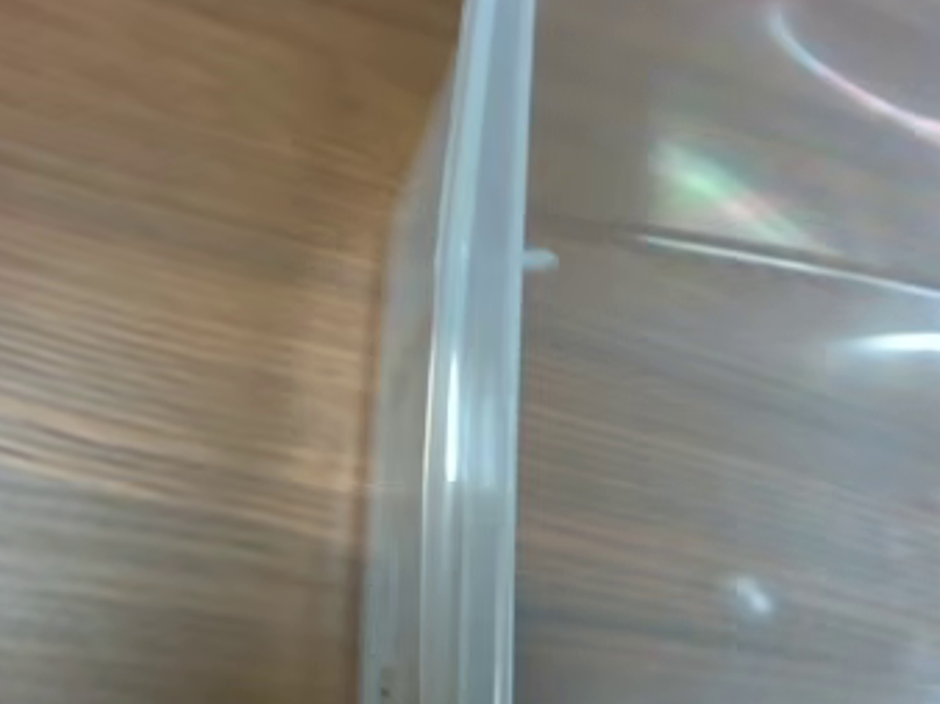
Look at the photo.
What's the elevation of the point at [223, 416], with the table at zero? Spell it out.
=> Zero centimetres.
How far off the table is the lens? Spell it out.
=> Eighteen centimetres.
